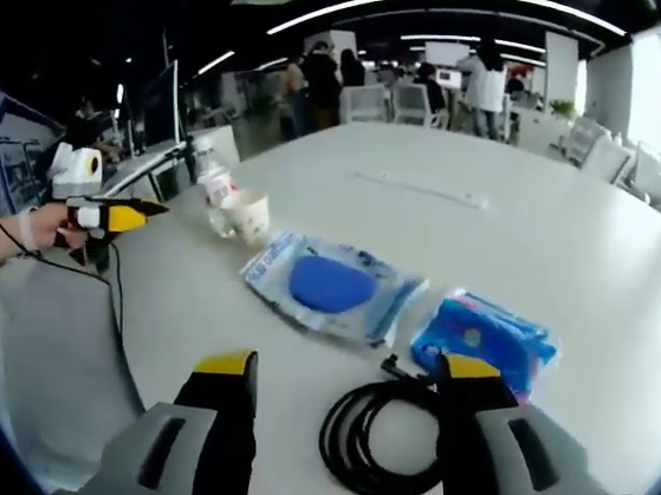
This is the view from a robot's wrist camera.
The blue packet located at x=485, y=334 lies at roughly 19 cm from the camera.
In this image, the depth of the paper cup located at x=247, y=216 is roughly 34 cm.
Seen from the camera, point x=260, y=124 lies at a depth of 449 cm.
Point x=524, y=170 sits 53 cm from the camera.
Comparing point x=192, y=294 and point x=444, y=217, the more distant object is point x=444, y=217.
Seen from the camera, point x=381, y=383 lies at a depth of 19 cm.
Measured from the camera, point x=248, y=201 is 38 cm away.
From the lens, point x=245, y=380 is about 8 cm away.
